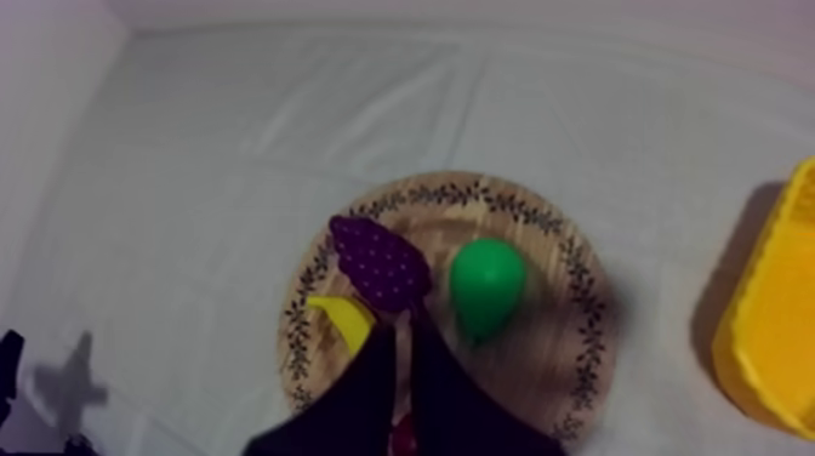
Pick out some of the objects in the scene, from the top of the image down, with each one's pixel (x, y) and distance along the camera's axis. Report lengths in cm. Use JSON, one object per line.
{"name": "purple toy grapes", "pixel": [387, 271], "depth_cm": 38.4}
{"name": "yellow toy banana", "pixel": [352, 319], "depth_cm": 39.7}
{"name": "yellow plastic basket", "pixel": [764, 342], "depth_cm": 33.3}
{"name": "round wooden plate", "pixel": [552, 368], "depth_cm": 36.9}

